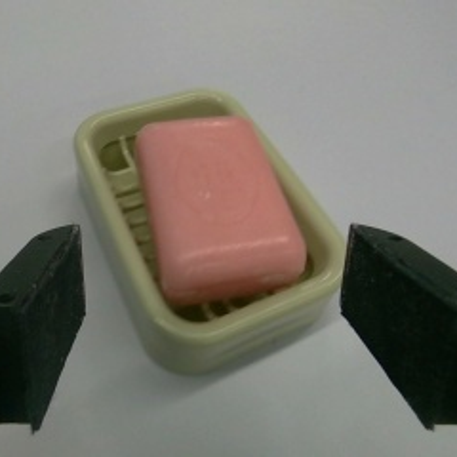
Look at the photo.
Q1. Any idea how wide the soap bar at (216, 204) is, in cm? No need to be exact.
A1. 5 centimeters

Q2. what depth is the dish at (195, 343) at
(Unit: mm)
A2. 141 millimeters

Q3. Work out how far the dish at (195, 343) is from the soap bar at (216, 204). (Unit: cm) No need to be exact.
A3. 5 centimeters

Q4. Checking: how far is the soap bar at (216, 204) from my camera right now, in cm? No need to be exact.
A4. 15 centimeters

